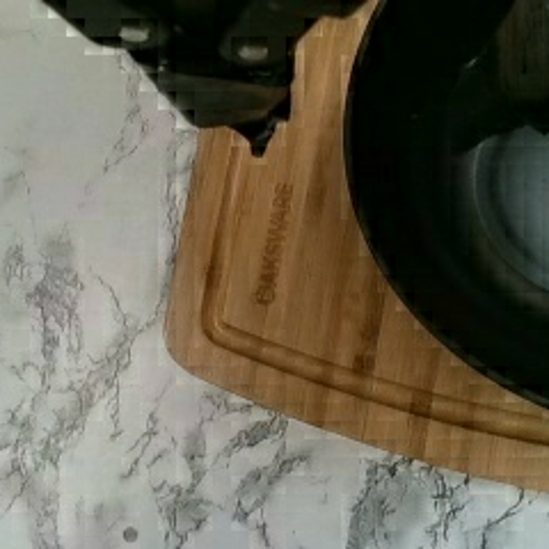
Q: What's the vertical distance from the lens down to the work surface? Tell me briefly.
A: The camera is 287 millimeters above the work surface.
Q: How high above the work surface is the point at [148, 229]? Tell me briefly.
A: The point at [148, 229] is 0 millimeters above the work surface.
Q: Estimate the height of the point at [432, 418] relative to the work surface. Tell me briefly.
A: Relative to the work surface, the height of the point at [432, 418] is 17 millimeters.
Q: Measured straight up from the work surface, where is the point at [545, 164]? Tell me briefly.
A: Relative to the work surface, the height of the point at [545, 164] is 18 millimeters.
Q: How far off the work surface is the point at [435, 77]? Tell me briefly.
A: Relative to the work surface, the height of the point at [435, 77] is 49 millimeters.
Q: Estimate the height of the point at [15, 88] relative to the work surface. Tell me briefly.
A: The point at [15, 88] is 0 millimeters above the work surface.
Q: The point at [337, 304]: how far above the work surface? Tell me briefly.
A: Relative to the work surface, the height of the point at [337, 304] is 18 millimeters.
